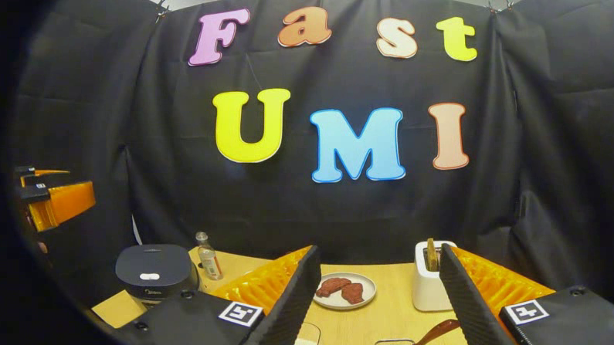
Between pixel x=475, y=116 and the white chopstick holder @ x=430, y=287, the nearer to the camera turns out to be the white chopstick holder @ x=430, y=287.
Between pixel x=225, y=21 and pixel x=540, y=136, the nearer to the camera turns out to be pixel x=540, y=136.
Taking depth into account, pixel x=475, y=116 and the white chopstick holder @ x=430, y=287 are 83.2 centimeters apart.
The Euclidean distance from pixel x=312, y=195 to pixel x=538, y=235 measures 92.3 centimeters.
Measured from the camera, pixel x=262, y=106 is 96.9 centimeters away.
